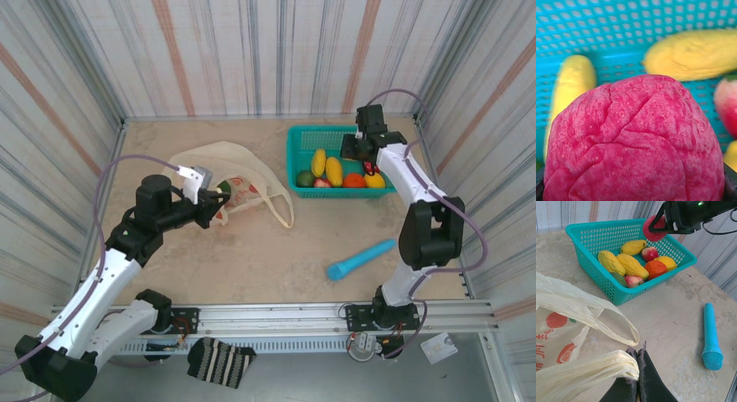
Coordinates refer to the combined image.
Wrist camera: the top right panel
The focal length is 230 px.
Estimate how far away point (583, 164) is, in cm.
6.7
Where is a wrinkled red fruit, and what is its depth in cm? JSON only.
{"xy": [633, 152], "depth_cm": 6.6}
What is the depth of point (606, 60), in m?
0.276
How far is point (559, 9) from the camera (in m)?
0.205
